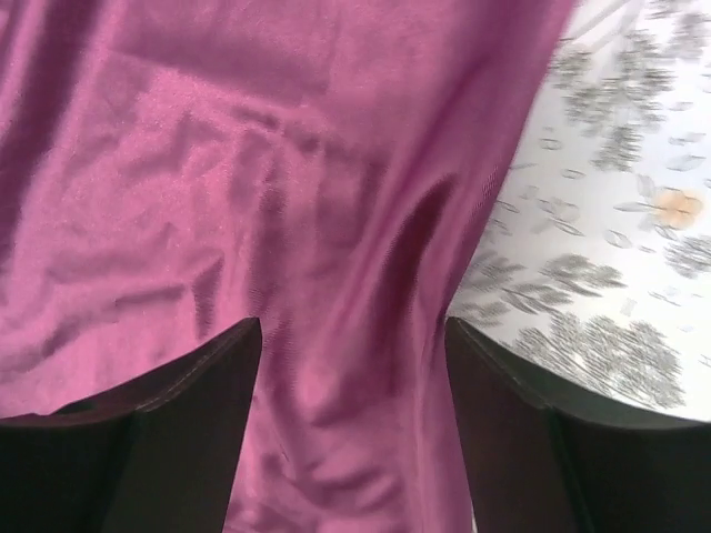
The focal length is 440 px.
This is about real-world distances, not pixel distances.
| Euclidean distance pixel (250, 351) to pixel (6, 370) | 10.8 in. |
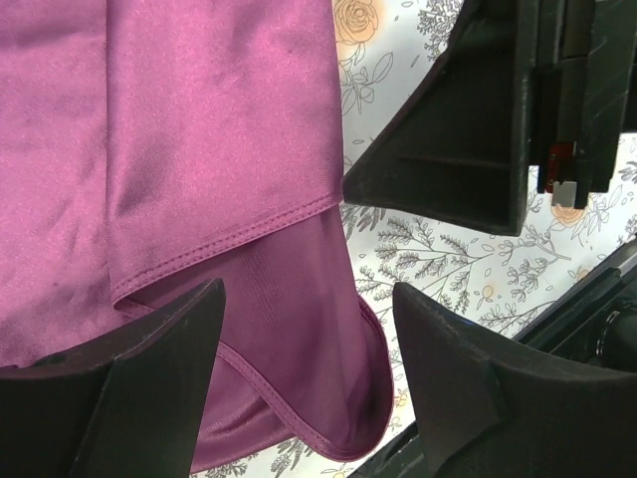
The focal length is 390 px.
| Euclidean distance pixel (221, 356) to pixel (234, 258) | 2.1 in. |
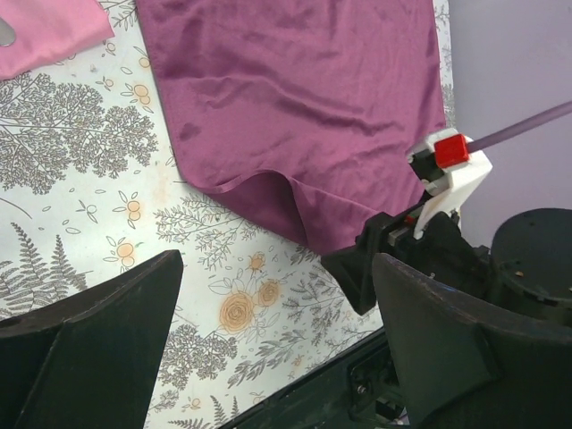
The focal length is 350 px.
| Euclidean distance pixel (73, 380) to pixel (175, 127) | 10.5 in. |
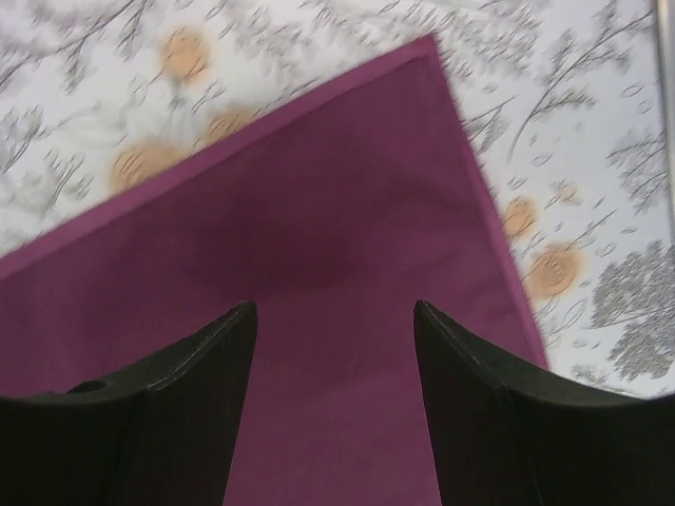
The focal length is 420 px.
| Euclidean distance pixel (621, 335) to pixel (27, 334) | 12.4 in. |
